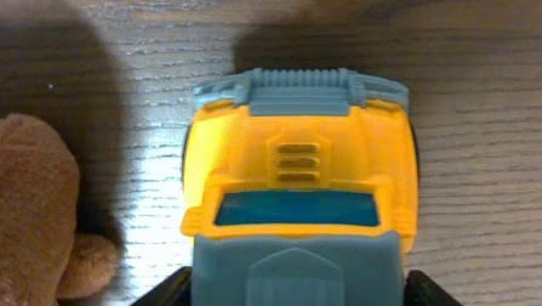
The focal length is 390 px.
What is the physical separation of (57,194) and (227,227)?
70mm

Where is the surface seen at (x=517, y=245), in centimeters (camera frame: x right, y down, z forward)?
(9.1, 3.4, 13.8)

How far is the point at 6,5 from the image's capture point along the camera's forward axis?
0.12m

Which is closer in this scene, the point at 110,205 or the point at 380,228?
the point at 380,228

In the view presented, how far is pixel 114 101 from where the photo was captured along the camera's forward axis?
0.13m

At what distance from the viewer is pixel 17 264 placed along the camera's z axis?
106 mm

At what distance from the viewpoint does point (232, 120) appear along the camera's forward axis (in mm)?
89

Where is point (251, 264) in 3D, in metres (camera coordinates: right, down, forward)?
(-0.004, 0.021, 0.076)

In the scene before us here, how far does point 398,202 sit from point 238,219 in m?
0.04

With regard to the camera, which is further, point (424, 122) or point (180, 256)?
point (180, 256)

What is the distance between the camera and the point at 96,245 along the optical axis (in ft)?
0.46

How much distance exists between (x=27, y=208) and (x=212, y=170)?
0.06 meters

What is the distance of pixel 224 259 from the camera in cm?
7.6

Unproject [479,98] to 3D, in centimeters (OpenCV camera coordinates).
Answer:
(6.7, -1.7, 12.1)

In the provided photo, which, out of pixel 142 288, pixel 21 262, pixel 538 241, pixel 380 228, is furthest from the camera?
pixel 142 288

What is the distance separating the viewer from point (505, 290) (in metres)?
0.14

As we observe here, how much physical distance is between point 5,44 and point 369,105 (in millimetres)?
114

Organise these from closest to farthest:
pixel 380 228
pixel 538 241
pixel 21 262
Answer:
pixel 380 228, pixel 21 262, pixel 538 241

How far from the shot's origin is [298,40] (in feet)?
0.39

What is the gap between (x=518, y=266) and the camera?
0.14m

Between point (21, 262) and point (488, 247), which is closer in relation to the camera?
point (21, 262)

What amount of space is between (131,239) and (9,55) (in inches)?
2.88
